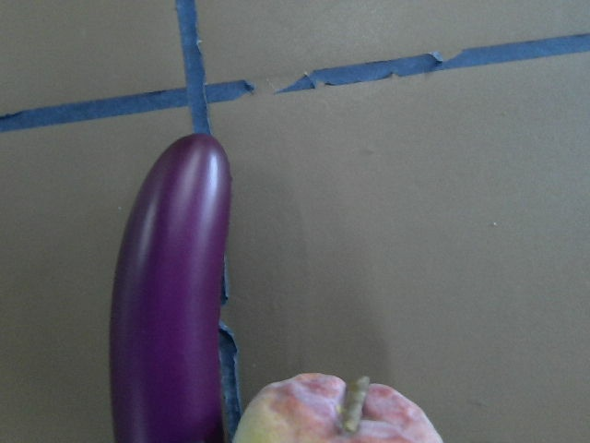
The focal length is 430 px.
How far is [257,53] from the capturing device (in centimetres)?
21.9

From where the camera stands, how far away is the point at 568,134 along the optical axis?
216mm

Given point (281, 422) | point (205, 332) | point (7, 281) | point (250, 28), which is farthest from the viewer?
point (250, 28)

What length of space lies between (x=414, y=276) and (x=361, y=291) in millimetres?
26

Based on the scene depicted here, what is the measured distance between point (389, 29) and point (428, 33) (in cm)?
2.0

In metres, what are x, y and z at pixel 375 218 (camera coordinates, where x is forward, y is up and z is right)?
(0.207, 0.001, 0.039)

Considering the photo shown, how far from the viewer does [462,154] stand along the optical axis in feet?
0.70

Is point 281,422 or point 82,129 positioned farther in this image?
point 82,129

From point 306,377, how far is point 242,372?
3.6 cm

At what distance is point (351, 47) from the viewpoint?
221 millimetres

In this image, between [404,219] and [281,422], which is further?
[404,219]

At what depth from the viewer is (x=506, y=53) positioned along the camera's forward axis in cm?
22.3

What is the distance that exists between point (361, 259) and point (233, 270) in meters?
0.06

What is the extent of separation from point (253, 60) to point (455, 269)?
0.14 meters

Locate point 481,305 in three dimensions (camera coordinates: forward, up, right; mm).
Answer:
(201, -40, 88)

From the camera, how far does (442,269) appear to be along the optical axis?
20.3cm

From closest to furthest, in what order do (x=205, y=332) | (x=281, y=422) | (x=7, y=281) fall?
(x=281, y=422), (x=205, y=332), (x=7, y=281)

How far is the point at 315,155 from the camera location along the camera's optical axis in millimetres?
211

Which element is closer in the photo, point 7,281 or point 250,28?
point 7,281

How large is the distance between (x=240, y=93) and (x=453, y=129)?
109 millimetres

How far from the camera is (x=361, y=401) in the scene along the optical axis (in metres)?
0.15

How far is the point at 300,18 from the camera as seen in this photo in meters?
0.22

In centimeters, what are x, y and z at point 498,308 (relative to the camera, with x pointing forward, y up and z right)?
(20.1, -4.2, 9.5)
